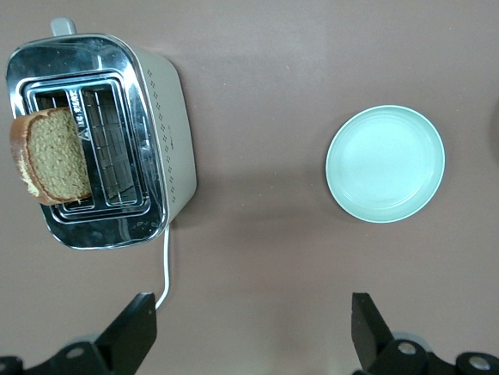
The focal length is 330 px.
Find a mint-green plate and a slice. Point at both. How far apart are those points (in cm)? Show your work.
Mint-green plate: at (386, 153), depth: about 56.5 cm
Slice: at (45, 142), depth: about 35.2 cm
Gap in the image plane: about 43.5 cm
Depth gap = 56.5 - 35.2 = 21.3 cm
Total distance = sqrt(gap in the image plane^2 + depth gap^2) = sqrt(43.5^2 + 21.3^2) = 48.4 cm
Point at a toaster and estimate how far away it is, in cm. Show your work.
Location: (121, 92)
Edge pixels: (82, 33), (129, 244)
Size in the image = sqrt((129 - 82)^2 + (244 - 33)^2) = 216 px
Real size: about 24.4 cm
Depth = focal length * real size / size in the image = 330 * 24.4 / 216 = 37.3 cm
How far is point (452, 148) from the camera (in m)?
0.570
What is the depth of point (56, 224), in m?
0.395
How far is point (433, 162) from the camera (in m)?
0.562
